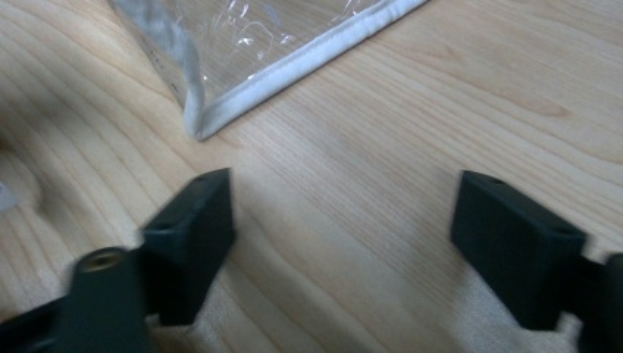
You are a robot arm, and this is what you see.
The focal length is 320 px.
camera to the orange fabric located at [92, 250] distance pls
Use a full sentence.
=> I'd need a view that shows the orange fabric, and this one doesn't.
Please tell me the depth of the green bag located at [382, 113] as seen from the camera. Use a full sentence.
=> I can't tell, because I don't see any green bag.
